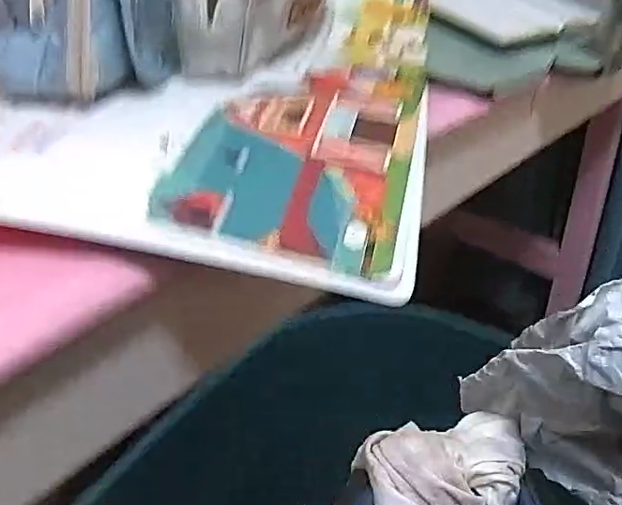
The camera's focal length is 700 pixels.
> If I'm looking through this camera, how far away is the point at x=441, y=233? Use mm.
about 1472 mm
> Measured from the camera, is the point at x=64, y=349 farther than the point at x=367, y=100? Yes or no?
no
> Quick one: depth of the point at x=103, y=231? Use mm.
about 282 mm
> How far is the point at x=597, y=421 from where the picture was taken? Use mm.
about 128 mm
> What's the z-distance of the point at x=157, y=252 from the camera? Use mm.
about 284 mm
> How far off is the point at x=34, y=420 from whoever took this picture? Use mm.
about 278 mm
